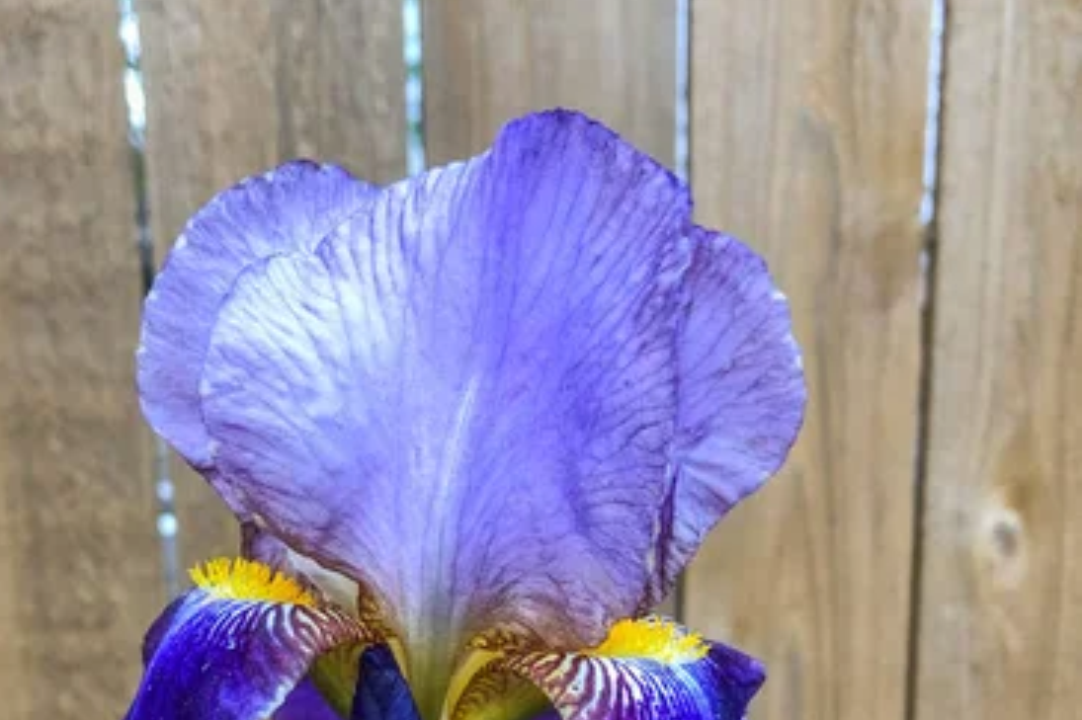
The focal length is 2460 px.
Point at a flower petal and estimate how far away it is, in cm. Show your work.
Pixel: (469, 386)
Opposite edges: (345, 570), (629, 149)
Size in the image = √((629 - 345)² + (570 - 149)²) = 508 px
Physical size ≈ 7.5 cm
Depth = focal length · physical size / size in the image = 2460 · 7.5 / 508 = 36.3 cm
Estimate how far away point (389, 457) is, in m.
0.367
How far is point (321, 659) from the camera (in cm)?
39.5
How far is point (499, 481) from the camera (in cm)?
36.6
